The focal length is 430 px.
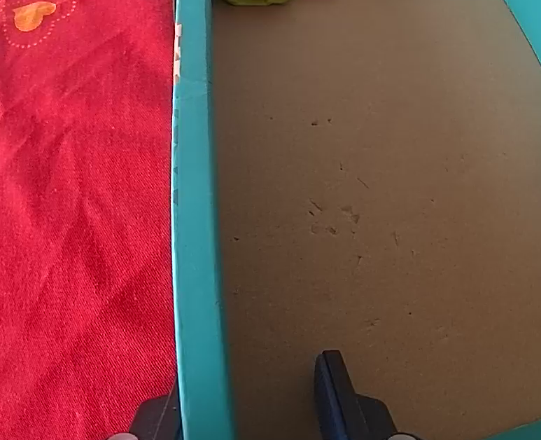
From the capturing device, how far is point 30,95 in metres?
0.182

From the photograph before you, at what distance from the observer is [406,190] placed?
0.166 metres

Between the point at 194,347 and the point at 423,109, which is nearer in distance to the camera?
the point at 194,347

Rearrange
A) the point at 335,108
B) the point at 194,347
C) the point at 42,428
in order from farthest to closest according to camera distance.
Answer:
the point at 335,108 > the point at 42,428 > the point at 194,347

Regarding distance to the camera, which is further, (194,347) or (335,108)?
(335,108)

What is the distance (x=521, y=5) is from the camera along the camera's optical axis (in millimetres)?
204

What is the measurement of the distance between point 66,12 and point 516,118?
0.808 feet

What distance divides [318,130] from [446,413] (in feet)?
0.389

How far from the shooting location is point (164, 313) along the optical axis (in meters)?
0.146

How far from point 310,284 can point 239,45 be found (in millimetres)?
111

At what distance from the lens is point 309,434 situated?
0.126 metres

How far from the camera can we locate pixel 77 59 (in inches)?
7.51

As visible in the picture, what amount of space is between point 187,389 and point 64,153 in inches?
5.27

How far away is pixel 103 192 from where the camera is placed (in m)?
0.164

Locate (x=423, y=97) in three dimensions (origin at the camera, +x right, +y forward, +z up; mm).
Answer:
(70, 181, 56)

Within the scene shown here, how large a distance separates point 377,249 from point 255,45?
0.104 m

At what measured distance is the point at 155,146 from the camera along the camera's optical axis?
0.566ft

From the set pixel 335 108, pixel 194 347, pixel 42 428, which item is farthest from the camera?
pixel 335 108

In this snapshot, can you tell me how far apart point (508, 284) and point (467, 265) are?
0.021 meters

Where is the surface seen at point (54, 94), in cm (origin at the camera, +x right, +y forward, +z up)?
(-10.3, 18.2, 6.2)

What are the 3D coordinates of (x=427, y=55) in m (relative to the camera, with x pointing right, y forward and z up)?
(0.078, 0.190, 0.081)

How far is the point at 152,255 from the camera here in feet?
0.505
